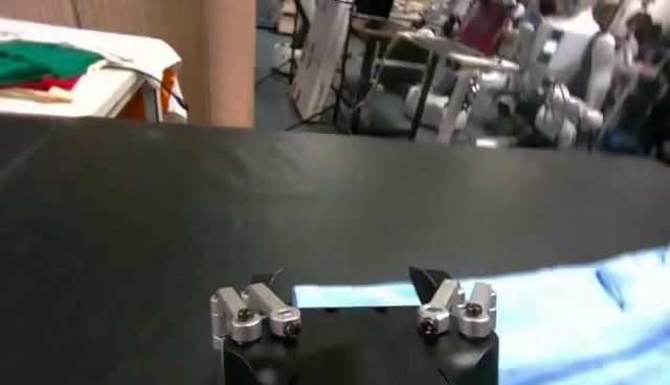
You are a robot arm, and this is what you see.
lens-to-spot at column 618, row 114 distance (m): 3.337
depth difference (the spot at column 210, row 181 farther than the spot at column 110, row 211) (m): 0.072
the spot at column 443, row 89 distance from lens (m): 3.096
